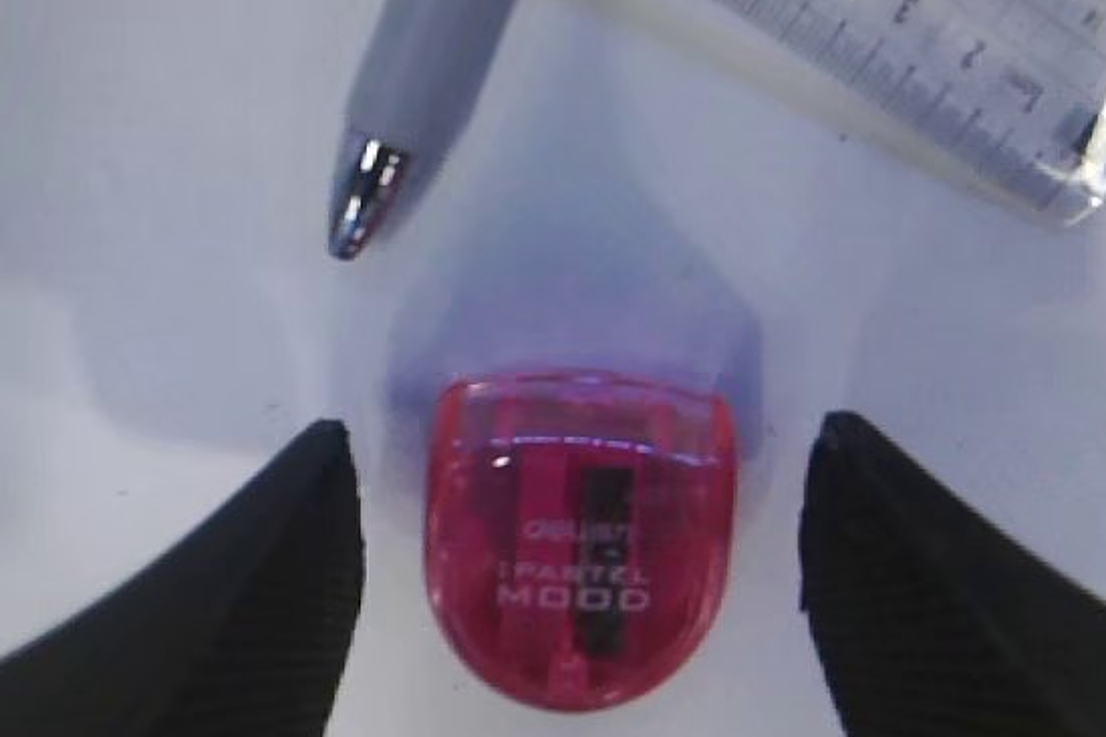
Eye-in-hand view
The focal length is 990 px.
How wide does the hand have to open to take the red pencil sharpener?
A) 15 millimetres
B) 57 millimetres
C) 36 millimetres
D) 23 millimetres
Answer: C
Find the depth of the red pencil sharpener.
A) 115 millimetres
B) 228 millimetres
C) 58 millimetres
Answer: A
How far is it from the grey pen at (442, 15) over to the red pencil sharpener at (581, 532)?
A) 39 millimetres
B) 61 millimetres
C) 97 millimetres
D) 153 millimetres
Answer: B
